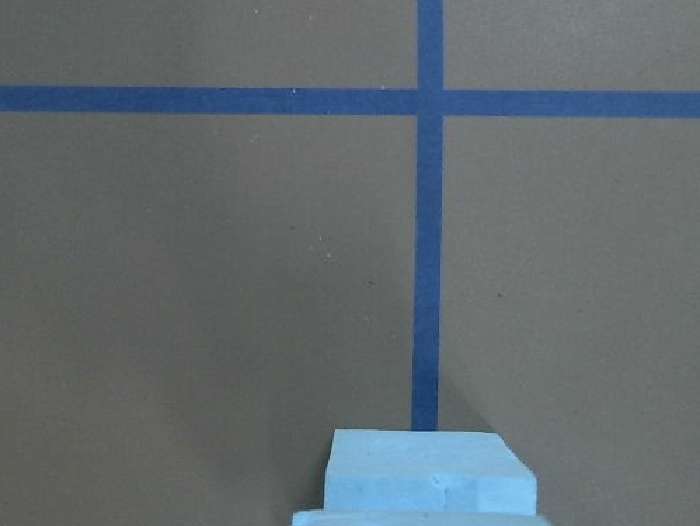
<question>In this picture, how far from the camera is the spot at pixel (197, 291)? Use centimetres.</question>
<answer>about 25.0 cm</answer>
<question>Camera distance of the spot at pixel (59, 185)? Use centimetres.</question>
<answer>about 25.4 cm</answer>
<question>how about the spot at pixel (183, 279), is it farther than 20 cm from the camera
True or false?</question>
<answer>true</answer>
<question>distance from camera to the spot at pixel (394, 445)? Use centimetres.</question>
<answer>about 22.0 cm</answer>
